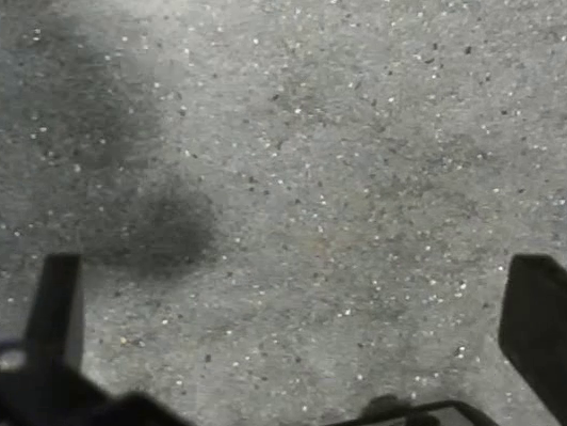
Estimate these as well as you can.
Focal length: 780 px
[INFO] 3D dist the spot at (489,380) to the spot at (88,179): 30.2 cm.
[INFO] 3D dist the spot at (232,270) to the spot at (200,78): 11.1 cm.
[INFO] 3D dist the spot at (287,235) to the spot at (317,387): 10.5 cm.
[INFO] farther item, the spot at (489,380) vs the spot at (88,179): The spot at (489,380).
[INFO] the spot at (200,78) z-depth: 40.1 cm.
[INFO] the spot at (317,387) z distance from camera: 49.3 cm.
